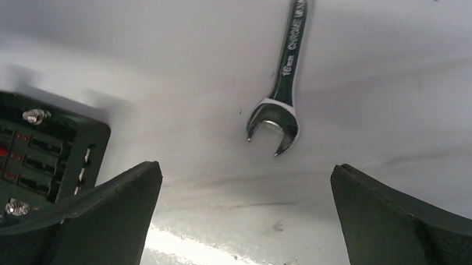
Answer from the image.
<question>If the gripper were to line up with the wrench at column 289, row 45, would it shift left or right?</question>
<answer>right</answer>
<question>how far ahead of the gripper tips is the wrench at column 289, row 45 along its axis
Measure in centimeters.</question>
<answer>8.1</answer>
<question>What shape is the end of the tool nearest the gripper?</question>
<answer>It is shaped like a U, with two prongs and a gap between them.</answer>
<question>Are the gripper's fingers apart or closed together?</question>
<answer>The gripper's fingers are spread apart.</answer>
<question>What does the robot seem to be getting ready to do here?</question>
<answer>Pick up a wrench</answer>
